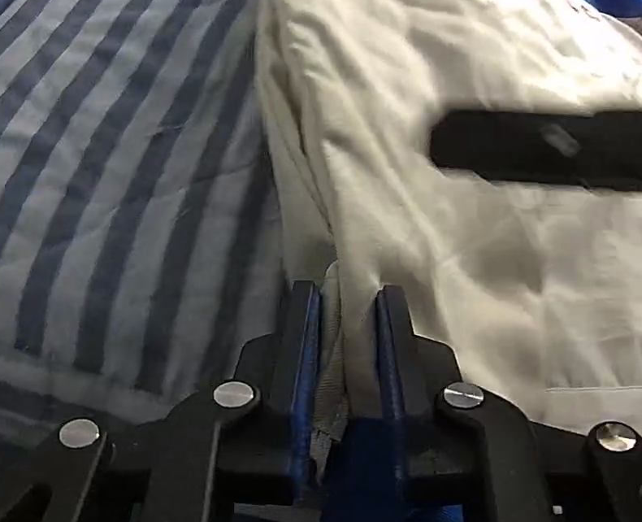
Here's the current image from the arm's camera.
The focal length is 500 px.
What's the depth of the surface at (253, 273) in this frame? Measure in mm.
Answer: approx. 178 mm
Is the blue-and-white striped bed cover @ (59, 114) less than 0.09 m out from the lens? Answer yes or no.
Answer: no
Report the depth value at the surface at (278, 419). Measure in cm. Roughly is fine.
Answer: approx. 8 cm
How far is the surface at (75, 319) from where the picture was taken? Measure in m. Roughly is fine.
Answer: approx. 0.14 m
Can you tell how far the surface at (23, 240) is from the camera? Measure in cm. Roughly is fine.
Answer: approx. 14 cm
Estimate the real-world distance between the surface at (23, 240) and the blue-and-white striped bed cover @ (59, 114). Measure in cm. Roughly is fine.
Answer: approx. 5 cm
